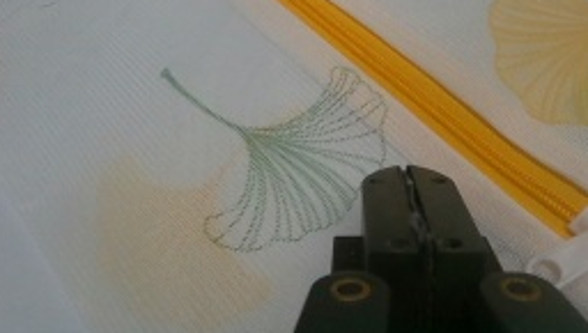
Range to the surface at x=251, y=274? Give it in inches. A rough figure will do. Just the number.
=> 4
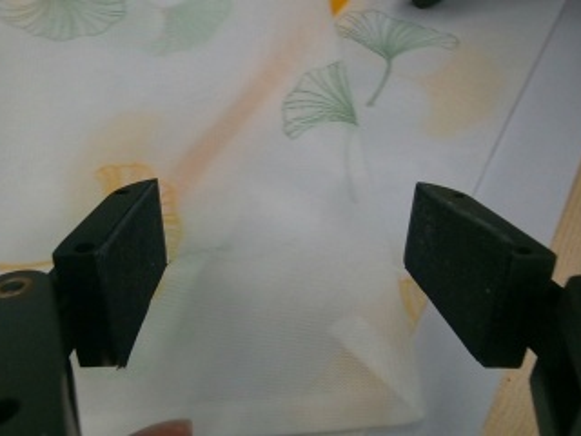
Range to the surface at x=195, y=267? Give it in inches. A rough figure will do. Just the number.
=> 5
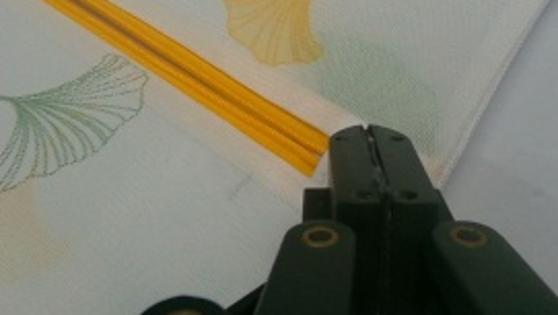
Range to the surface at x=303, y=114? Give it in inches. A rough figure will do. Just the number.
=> 4
